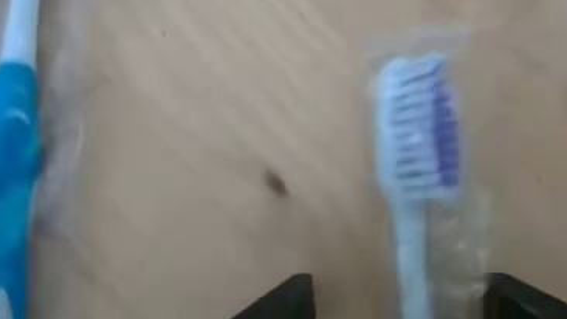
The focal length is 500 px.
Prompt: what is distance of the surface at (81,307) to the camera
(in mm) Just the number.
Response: 96

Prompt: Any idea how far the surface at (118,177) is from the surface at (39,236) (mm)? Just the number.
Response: 18

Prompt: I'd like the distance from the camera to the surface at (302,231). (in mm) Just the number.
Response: 95

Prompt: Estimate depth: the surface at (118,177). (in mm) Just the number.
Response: 100

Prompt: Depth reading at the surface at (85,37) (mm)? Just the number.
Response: 104

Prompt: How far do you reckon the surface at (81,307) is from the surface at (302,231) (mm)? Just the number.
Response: 43

